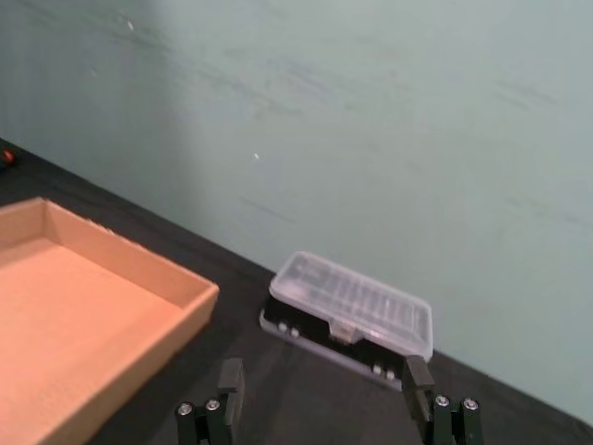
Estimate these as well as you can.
Is the spot at pixel x=555, y=202 less than 400 mm out from the lens? Return a boolean.

false

Which has the larger distance to the camera, the spot at pixel x=100, y=3 or the spot at pixel x=487, y=190?

spot at pixel x=100, y=3

For this image, determine the depth of the spot at pixel x=375, y=162. Give it in millimetres. Leave out the unit.

668

Tell me if the spot at pixel x=146, y=171 is nearer to the camera than 2000 mm. Return a boolean.

true

Please determine whether the spot at pixel x=444, y=341 is closer to the camera than the spot at pixel x=558, y=65. Return a boolean.

false

Give the 3D distance separating the spot at pixel x=375, y=162 and the spot at pixel x=146, y=171. Give it in millimetres. Leave out the unit.

486

What is the distance between the spot at pixel x=555, y=202 and the spot at pixel x=487, y=190, measured point to point? Give it in millimetres. Leave out the unit.

94

